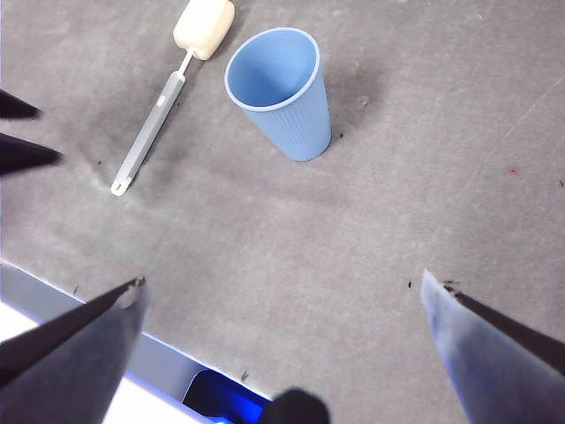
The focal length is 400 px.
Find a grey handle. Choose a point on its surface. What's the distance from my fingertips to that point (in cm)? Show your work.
Where the fingertips would meet: at (289, 287), depth ≈ 13.4 cm
Grey handle: at (165, 101), depth ≈ 48.6 cm
Ahead = object depth − fingertip depth = 48.6 − 13.4 = 35.2 cm
Right of the fingertips ≈ -15.1 cm
Down from the fingertips ≈ -15.9 cm
Distance = √(ahead² + right² + down²) = √(35.2² + (-15.1)² + (-15.9)²) = 41.5 cm
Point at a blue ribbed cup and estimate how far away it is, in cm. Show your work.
Position in the image: (274, 79)
Opposite edges: (266, 31), (285, 153)
Size in pixels = √((285 − 266)² + (153 − 31)²) = 123 px
Real size ≈ 11.1 cm
Depth = focal length × real size / size in pixels = 400 × 11.1 / 123 = 36.1 cm
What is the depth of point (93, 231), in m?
0.459
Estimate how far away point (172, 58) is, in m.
0.522
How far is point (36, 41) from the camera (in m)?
0.630
